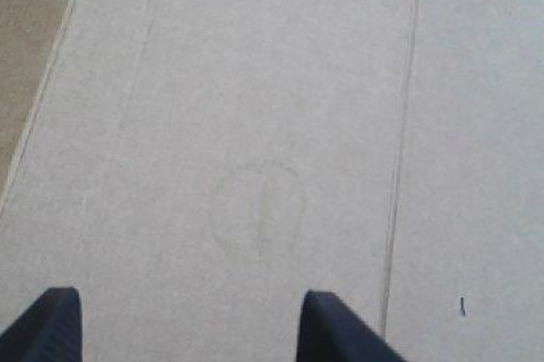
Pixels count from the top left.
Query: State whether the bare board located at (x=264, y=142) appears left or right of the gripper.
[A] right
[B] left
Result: [A]
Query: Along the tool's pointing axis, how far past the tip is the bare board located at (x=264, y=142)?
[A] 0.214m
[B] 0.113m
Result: [A]
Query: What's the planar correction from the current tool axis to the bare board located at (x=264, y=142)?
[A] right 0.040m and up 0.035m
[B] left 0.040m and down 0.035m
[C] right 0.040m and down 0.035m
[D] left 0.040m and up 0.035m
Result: [C]
